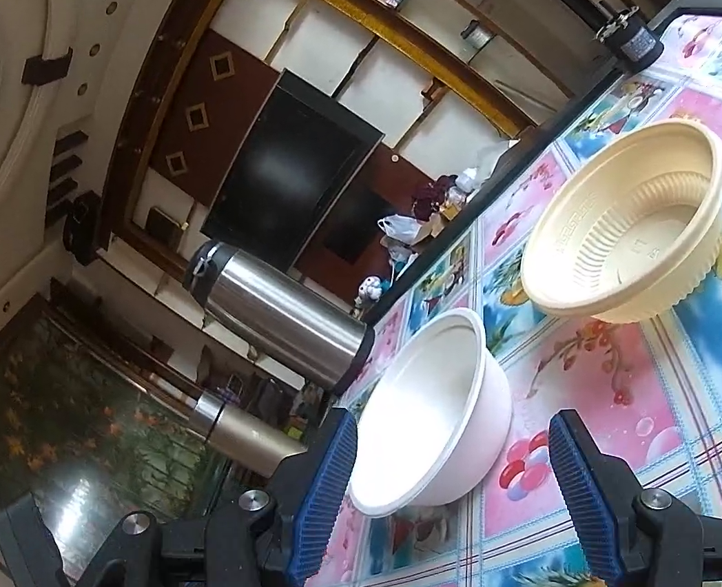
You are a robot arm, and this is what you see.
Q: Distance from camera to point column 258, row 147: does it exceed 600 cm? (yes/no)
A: No
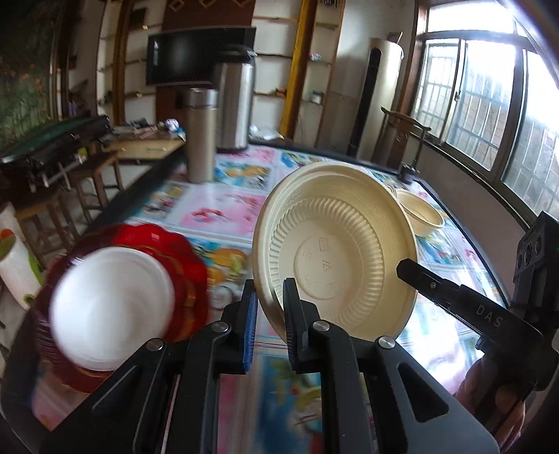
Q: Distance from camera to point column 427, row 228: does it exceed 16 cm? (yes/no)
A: Yes
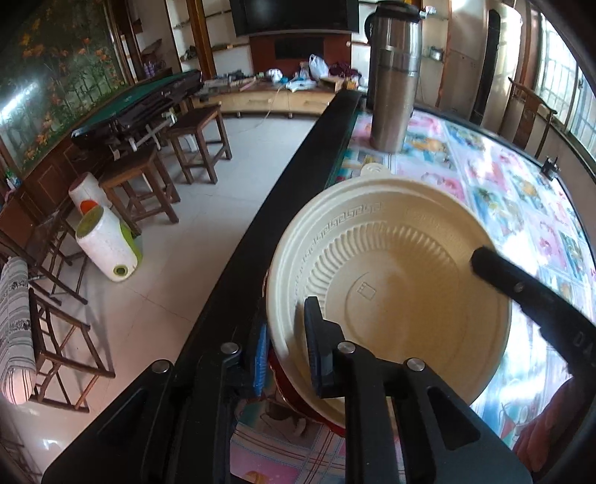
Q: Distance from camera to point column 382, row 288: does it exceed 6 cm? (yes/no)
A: Yes
